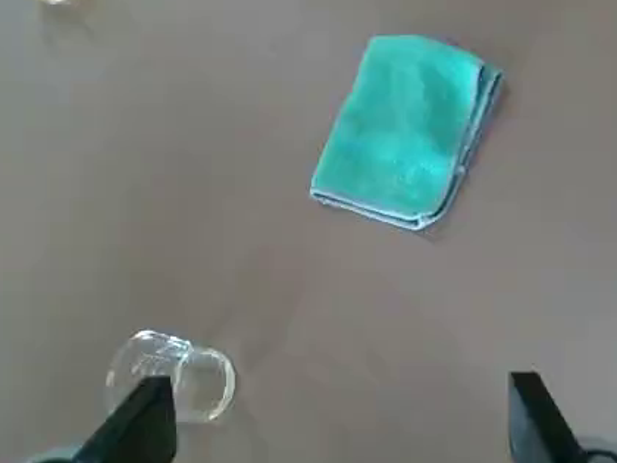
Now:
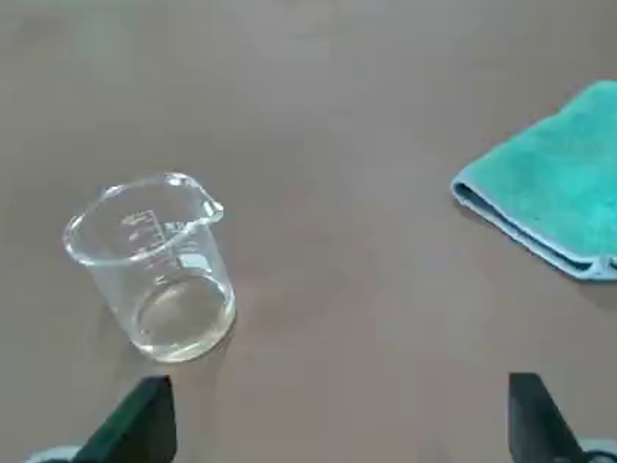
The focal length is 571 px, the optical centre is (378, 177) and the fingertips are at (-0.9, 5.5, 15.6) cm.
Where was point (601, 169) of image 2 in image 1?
[400, 132]
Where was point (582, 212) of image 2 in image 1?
[400, 175]
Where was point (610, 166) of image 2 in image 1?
[404, 126]
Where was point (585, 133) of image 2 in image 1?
[379, 101]
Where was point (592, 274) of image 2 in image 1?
[422, 225]
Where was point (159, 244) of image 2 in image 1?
[156, 357]
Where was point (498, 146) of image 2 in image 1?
[327, 141]
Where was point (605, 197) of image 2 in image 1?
[410, 156]
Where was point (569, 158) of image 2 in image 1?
[376, 131]
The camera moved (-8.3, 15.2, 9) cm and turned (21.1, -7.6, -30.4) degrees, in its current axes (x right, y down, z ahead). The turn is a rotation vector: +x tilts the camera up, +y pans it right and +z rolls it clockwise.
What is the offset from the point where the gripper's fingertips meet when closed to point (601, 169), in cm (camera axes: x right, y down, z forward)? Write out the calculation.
Same point in image 1: (400, 132)
Lens distortion: small
With the camera's turn undone = (400, 132) rotated by (-21.1, 7.6, 30.4) degrees = (440, 378)
Disparity in y = 378 - 169 = 209 px
Pixels from centre = 378 - 177 = 201 px
Depth = (focal length · move down - pixels from centre · move ahead) / disparity = (571 · 15.2 - 201 · 9) / 209 = (8679.2 - 1809) / 209 = 6870.2 / 209 = 32.9 cm
Right of the camera = (x - centre x) · depth / focal length = (601 - 378) · 32.9 / 571 = 12.8 cm
Down from the camera = (y - centre y) · depth / focal length = (169 - 177) · 32.9 / 571 = -0.5 cm
From the fingertips = (right, down, depth) - fingertips = (12.8, -0.5, 32.9) - (-0.9, 5.5, 15.6) = (13.7, -6.0, 17.3) cm
Would closing now pinch that exact spot? no
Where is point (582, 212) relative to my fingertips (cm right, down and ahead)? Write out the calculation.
Same point in image 1: (400, 175)
Lens distortion: small
With the camera's turn undone = (400, 175) rotated by (-21.1, 7.6, 30.4) degrees = (418, 420)
Disparity in y = 420 - 212 = 208 px
Pixels from centre = 420 - 177 = 243 px
Depth = (focal length · move down - pixels from centre · move ahead) / disparity = (571 · 15.2 - 243 · 9) / 208 = (8679.2 - 2187) / 208 = 6492.2 / 208 = 31.2 cm
Right of the camera = (x - centre x) · depth / focal length = (582 - 378) · 31.2 / 571 = 11.1 cm
Down from the camera = (y - centre y) · depth / focal length = (212 - 177) · 31.2 / 571 = 1.9 cm
From the fingertips = (right, down, depth) - fingertips = (11.1, 1.9, 31.2) - (-0.9, 5.5, 15.6) = (12.0, -3.6, 15.6) cm
Would closing now pinch that exact spot? no
